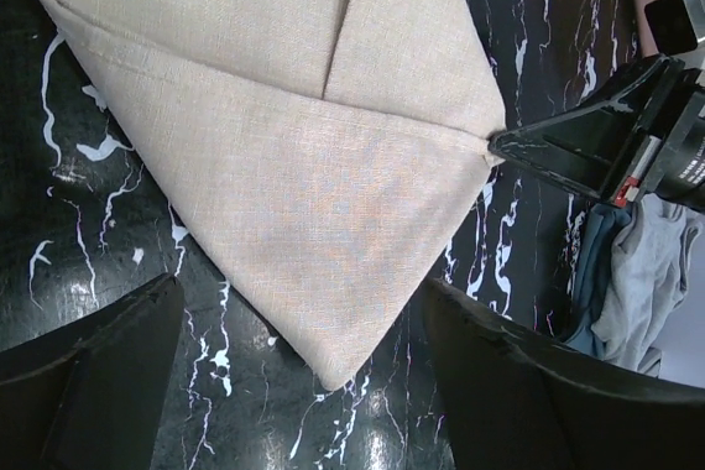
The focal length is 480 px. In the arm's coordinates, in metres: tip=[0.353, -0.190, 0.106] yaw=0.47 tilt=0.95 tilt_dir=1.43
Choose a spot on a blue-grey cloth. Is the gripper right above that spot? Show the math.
Blue-grey cloth: at (607, 220)
Going straight down, the gripper lands at: (178, 245)
Error right in the picture ≈ 0.443 m
Error up in the picture ≈ -0.018 m, after correcting for the viewing angle (in raw pixels, the point is above the landing spot)
Picture right, in the arm's axes = (cos(yaw), sin(yaw)) = (cos(0.47), sin(0.47)) = (0.892, 0.453)
Picture up, in the arm's axes = (-sin(yaw), cos(yaw)) = (-0.453, 0.892)
Move = error right × picture right + error up × picture up = 0.443 × (0.892, 0.453) + (-0.018) × (-0.453, 0.892) = (0.403, 0.185) m
Target = tip + move = (0.353, -0.190) + (0.403, 0.185) = (0.756, -0.005) m
Length of the move = √(0.403² + 0.185²) = 0.443 m
Lined up (within 0.02 m)? 0.443 ≥ 0.02, so no
